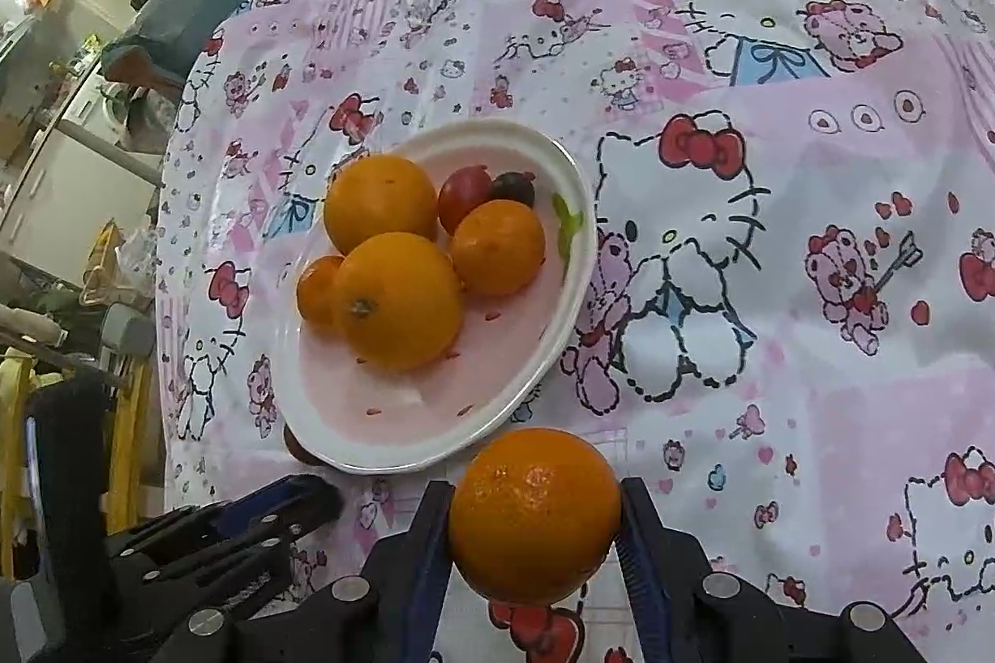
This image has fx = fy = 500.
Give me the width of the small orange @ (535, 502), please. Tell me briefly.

Around 36 millimeters, I'd say.

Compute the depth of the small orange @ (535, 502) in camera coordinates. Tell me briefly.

Approximately 95 millimeters.

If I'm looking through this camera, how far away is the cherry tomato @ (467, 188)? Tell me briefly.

About 242 millimeters from the camera.

